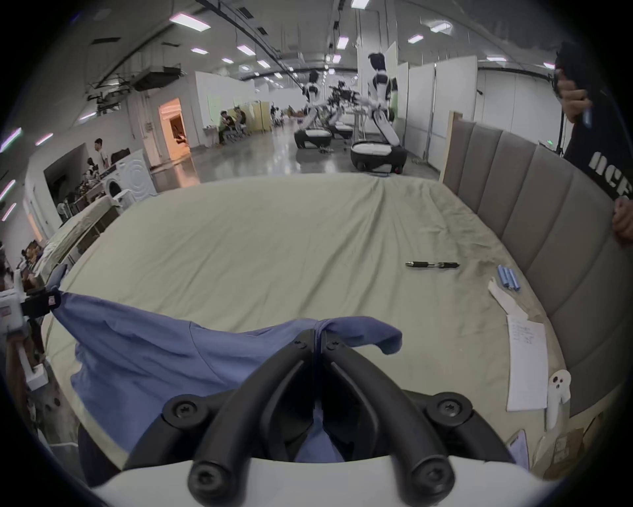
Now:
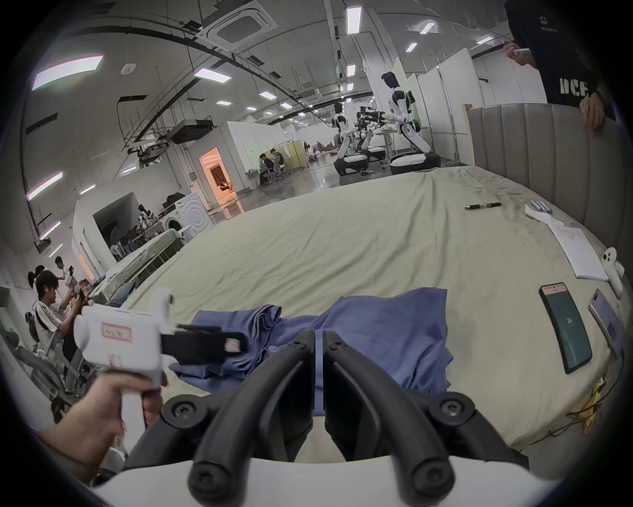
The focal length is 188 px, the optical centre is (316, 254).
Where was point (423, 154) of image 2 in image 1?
[390, 147]
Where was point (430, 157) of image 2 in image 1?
[396, 151]
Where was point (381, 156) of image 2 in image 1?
[347, 136]
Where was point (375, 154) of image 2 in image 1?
[341, 132]
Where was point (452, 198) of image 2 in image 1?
[396, 238]
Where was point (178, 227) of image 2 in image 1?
[117, 190]
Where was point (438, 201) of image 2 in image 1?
[375, 240]
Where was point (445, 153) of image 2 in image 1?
[414, 149]
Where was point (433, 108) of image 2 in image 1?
[416, 102]
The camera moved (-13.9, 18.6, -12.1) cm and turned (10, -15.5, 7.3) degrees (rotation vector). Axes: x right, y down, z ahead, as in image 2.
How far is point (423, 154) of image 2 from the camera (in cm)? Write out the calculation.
Same point in image 1: (390, 147)
Lens distortion: too large to triangulate
Estimated depth: about 197.9 cm
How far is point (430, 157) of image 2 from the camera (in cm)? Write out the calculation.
Same point in image 1: (396, 151)
Lens distortion: too large to triangulate
Estimated depth: about 192.1 cm
